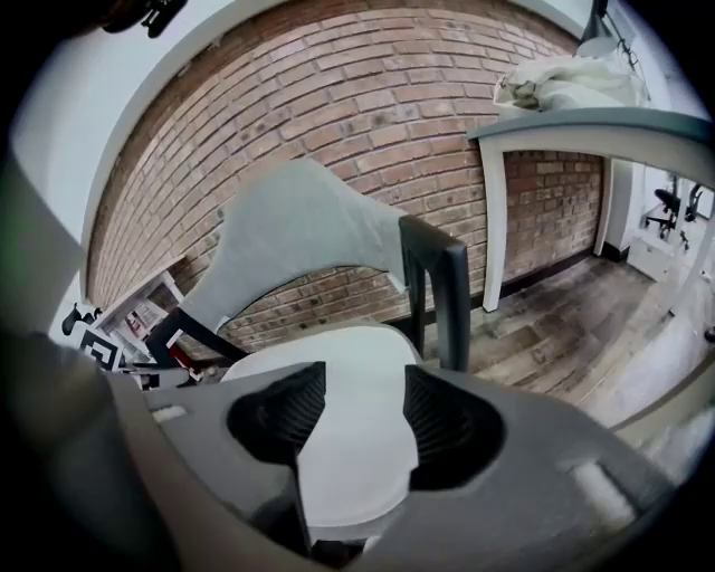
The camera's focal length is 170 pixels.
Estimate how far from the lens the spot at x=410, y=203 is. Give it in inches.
It's about 20.3 inches away.
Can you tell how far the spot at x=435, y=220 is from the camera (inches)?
The depth is 21.5 inches.
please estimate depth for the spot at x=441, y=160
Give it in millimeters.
Maybe 442 millimeters.
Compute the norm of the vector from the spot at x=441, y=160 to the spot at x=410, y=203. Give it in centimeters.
Best guess: 17.9 centimeters.
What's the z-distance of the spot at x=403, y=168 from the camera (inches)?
The camera is 18.0 inches from the spot at x=403, y=168.
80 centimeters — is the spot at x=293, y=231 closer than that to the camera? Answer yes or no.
yes
